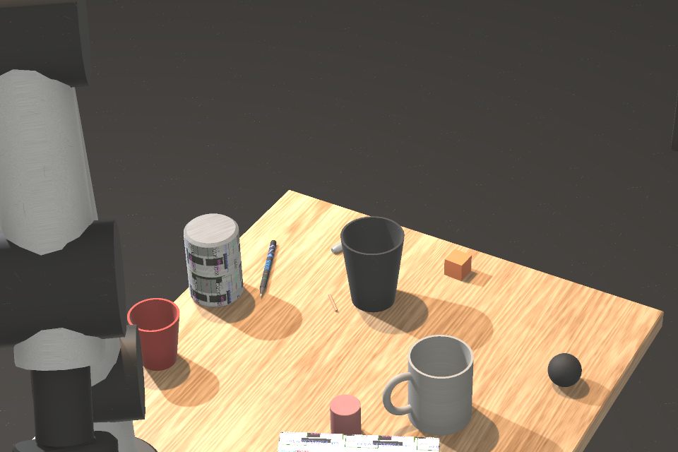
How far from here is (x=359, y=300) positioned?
2078mm

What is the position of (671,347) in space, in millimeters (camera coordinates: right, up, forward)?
(670, -244, 3112)

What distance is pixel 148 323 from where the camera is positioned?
6.607ft

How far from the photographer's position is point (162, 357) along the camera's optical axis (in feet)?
6.510

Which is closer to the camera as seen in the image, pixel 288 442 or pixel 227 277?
pixel 288 442

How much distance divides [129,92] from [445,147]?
838 millimetres

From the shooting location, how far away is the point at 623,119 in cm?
378.5

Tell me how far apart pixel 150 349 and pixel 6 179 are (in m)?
0.675

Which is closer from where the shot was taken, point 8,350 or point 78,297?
point 78,297

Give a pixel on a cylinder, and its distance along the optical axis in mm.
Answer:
[345, 415], 1859 mm

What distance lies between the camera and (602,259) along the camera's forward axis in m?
3.345

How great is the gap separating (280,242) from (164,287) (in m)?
1.133

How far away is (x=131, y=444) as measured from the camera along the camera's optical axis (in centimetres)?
176.6

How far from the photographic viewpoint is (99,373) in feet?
5.438

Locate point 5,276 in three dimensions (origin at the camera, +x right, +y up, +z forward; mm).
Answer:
(-286, -43, 1322)

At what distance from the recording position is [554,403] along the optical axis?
1.934 meters

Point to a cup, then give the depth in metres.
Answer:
(157,331), 1.949 metres

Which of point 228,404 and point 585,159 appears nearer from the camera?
point 228,404

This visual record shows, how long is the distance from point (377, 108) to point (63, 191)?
2557 mm
